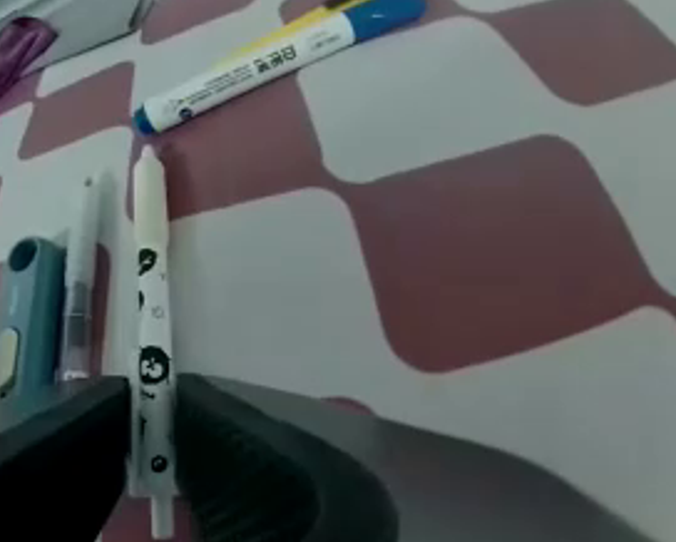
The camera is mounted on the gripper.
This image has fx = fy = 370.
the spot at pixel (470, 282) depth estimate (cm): 12
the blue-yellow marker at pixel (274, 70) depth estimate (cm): 15
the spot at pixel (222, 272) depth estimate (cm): 13
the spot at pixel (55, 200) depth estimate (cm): 14
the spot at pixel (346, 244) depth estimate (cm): 13
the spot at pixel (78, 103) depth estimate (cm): 17
